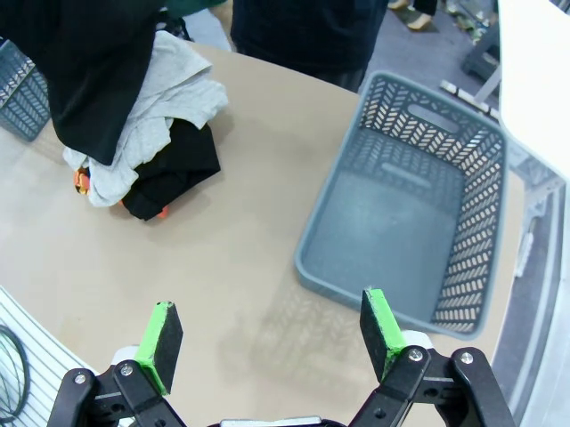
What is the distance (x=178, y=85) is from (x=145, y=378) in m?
0.381

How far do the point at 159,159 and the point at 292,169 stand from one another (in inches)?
7.73

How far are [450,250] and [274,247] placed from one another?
0.264 meters

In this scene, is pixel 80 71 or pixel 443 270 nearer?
pixel 80 71

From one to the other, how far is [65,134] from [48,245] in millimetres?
219

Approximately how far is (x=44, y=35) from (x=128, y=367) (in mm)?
305

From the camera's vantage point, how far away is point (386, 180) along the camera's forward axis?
0.480 m

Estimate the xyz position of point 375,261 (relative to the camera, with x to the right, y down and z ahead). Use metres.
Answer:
(0.126, 0.055, 0.438)

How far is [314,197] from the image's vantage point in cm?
47.0

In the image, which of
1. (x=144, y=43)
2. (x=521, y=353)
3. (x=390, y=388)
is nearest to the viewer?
(x=390, y=388)

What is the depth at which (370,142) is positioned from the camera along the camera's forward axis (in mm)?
500

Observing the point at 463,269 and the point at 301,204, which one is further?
the point at 301,204

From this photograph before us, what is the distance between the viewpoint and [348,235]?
44.9 centimetres

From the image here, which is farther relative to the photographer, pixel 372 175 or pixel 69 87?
pixel 372 175

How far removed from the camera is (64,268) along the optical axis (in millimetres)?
422

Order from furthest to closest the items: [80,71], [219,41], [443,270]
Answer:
[219,41] > [443,270] > [80,71]

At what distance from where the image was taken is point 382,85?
414mm

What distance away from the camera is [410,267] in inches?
17.18

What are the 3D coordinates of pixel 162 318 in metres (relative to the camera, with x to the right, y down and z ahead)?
(-0.047, 0.038, 0.115)

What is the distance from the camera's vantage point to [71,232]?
441mm

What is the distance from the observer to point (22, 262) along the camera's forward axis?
0.419m

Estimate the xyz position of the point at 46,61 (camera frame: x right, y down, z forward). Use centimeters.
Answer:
(-23.7, -15.9, 23.1)

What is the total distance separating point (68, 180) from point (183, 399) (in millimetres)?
402
